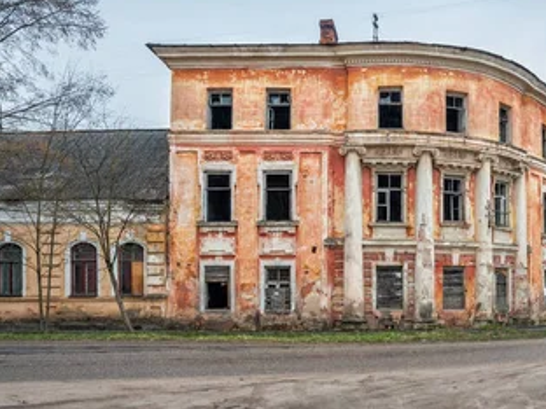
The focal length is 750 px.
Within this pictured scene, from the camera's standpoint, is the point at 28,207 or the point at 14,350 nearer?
the point at 14,350

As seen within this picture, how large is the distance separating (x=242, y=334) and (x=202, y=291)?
4.43m

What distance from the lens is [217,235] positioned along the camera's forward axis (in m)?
27.4

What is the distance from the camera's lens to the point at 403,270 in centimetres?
2639

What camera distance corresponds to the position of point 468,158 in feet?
88.5

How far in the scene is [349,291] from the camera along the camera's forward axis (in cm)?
2627

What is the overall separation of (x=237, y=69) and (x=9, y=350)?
13.5m

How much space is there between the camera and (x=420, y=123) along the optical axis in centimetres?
2633

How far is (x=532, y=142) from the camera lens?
31.4 metres

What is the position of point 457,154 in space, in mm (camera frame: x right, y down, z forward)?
(6715, -1813, 26845)

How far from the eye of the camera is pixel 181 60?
2764 centimetres

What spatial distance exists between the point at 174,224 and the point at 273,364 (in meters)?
14.1

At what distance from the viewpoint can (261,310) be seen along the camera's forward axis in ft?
88.6

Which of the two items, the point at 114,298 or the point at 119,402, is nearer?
the point at 119,402

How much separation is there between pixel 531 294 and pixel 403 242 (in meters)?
7.57

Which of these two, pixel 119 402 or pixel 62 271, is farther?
pixel 62 271

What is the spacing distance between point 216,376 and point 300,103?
16.2 meters

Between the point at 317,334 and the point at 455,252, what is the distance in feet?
22.7

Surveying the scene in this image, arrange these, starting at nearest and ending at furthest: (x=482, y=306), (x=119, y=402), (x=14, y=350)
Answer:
(x=119, y=402) < (x=14, y=350) < (x=482, y=306)

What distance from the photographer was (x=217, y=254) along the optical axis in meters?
27.4

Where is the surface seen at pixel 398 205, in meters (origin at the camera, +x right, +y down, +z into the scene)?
(4.50, 0.03, 26.79)

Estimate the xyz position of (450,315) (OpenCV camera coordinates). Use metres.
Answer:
(6.28, 3.95, 26.30)

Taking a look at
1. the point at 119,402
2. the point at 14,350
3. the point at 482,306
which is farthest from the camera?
the point at 482,306
